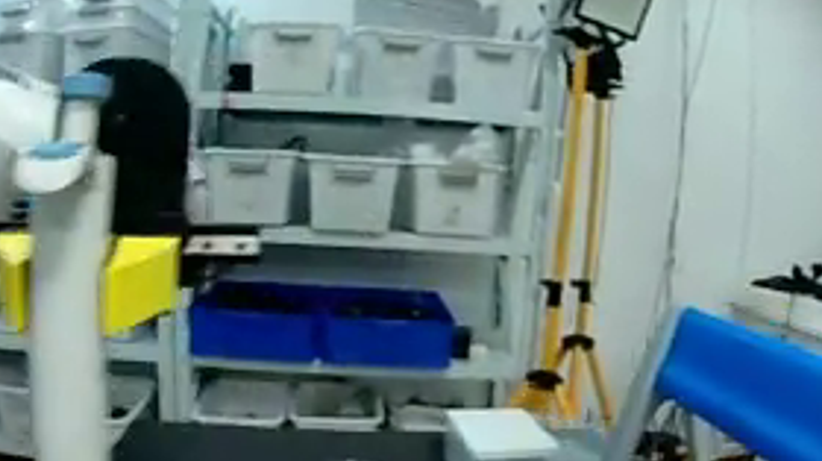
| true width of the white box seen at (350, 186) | 0.8 ft |
